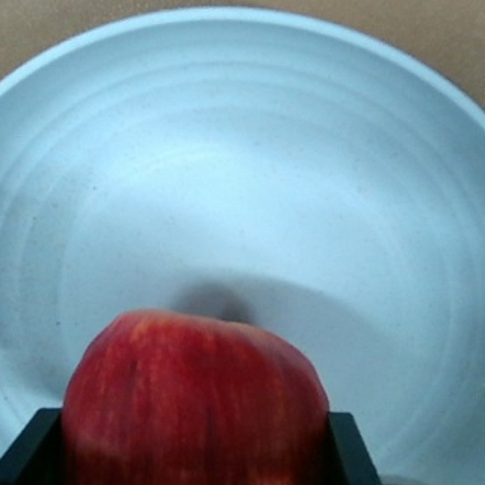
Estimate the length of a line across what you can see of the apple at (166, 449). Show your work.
True size ≈ 6.1 cm
Edge pixels: (64, 445), (322, 457)
Apparent size = √((322 − 64)² + (457 − 445)²) = 258 px
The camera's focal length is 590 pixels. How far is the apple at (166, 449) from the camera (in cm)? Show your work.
Distance from the camera = focal length × true size ÷ apparent size = 590 × 6.1 ÷ 258 = 13.9 cm
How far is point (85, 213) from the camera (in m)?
0.19
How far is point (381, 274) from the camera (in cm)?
18.5
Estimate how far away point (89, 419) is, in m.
0.14
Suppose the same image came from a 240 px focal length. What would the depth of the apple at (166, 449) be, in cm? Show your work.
Distance from the camera = focal length × true size ÷ apparent size = 240 × 6.1 ÷ 258 = 5.7 cm
